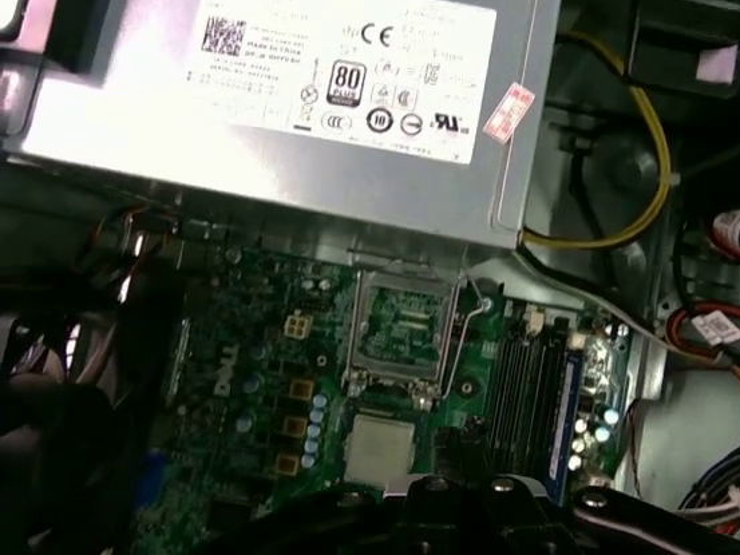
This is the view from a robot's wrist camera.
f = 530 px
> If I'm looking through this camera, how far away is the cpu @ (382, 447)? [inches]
Roughly 10.3 in.
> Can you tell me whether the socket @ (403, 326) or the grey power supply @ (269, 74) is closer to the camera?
The grey power supply.
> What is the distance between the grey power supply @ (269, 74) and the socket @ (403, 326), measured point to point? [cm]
Roughly 16.3 cm.
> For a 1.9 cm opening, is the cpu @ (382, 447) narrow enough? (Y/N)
N.
